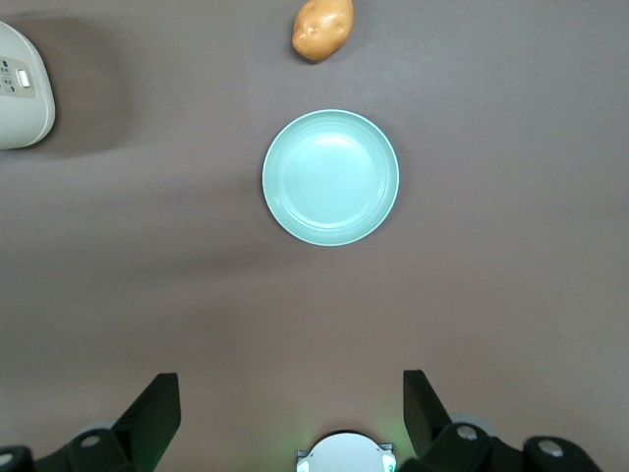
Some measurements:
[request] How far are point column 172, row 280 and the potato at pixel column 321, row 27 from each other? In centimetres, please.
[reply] 43.5 centimetres
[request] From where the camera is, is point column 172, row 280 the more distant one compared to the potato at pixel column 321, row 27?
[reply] yes
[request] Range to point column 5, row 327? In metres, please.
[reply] 0.630 metres
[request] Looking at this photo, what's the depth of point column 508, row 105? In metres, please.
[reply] 0.540 metres
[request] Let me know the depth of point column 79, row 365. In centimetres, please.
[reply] 65.2 centimetres
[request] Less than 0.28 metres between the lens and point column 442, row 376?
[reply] no
